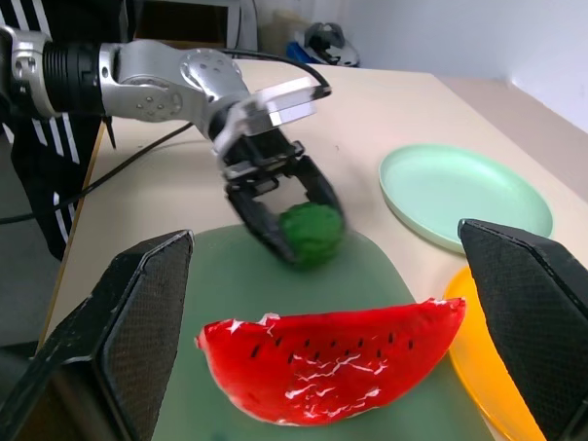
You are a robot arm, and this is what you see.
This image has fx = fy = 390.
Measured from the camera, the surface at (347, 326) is 21.1 cm away.
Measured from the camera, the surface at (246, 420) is 24.1 cm away.
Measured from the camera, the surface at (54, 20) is 51.1 cm away.
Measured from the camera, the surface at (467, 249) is 9.7 cm away.
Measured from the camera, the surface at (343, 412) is 23.6 cm away.
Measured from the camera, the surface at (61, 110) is 30.1 cm away.
